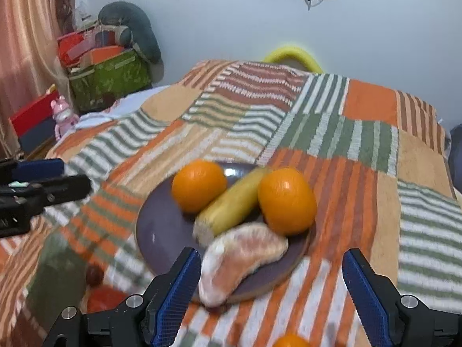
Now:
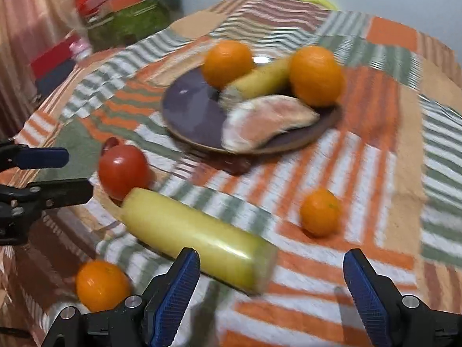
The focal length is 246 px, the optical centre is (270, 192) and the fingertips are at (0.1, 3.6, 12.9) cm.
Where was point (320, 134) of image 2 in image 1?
[292, 269]
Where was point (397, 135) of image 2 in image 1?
[372, 249]
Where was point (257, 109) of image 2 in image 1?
[228, 250]
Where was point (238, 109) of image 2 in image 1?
[210, 254]
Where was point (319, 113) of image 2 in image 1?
[290, 241]
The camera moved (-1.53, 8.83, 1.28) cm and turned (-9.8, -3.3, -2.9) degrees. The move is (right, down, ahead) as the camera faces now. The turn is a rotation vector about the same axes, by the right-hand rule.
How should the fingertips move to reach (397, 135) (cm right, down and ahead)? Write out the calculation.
In image 1: (372, 249)
Lens distortion: too large to triangulate
Depth ≈ 23.7 cm
Right of the camera ≈ 13.8 cm
Down from the camera ≈ -6.2 cm
From the fingertips = (right, down, depth) - fingertips = (13.8, -6.2, 23.7) - (0.1, 3.6, 12.9) = (13.7, -9.8, 10.8) cm
Between the fingers? no
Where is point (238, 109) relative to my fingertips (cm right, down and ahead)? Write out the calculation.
In image 1: (210, 254)
Lens distortion: small
With the camera's turn undone = (210, 254) rotated by (9.8, 3.3, 2.9) degrees = (224, 208)
Parallax in y = 208 - 109 = 99 px
Pixels from centre = 208 - 192 = 16 px
Depth = (focal length * move down - pixels from centre * move ahead) / parallax = (246 * 8.83 - 16 * 1.28) / 99 = (2172.18 - 20.48) / 99 = 2151.7 / 99 = 21.7 cm
Right of the camera ≈ -3.0 cm
Down from the camera ≈ -7.6 cm
From the fingertips = (right, down, depth) - fingertips = (-3.0, -7.6, 21.7) - (0.1, 3.6, 12.9) = (-3.1, -11.2, 8.8) cm
Between the fingers? no
